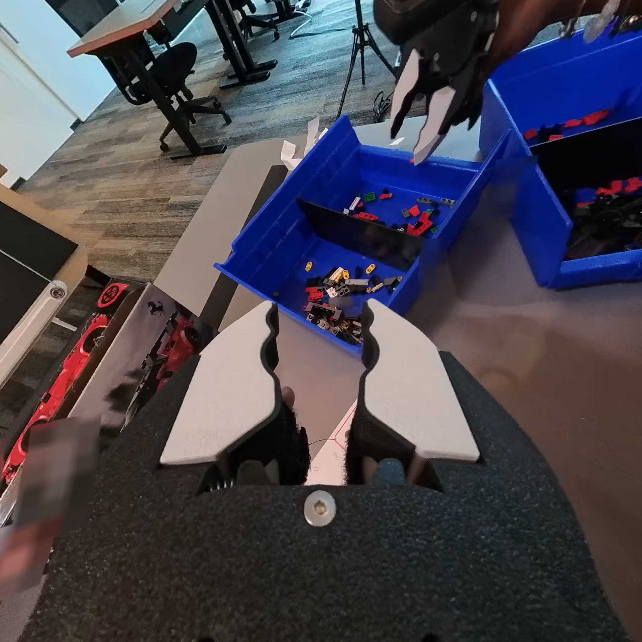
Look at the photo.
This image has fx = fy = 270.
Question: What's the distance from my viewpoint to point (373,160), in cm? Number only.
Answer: 40.8

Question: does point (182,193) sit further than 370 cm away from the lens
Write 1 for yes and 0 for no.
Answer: 0

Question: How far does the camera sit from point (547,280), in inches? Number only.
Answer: 10.6

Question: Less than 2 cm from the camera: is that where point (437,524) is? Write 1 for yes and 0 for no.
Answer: 0

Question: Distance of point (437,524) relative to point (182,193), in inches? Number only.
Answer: 96.4

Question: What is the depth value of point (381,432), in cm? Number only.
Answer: 6.8

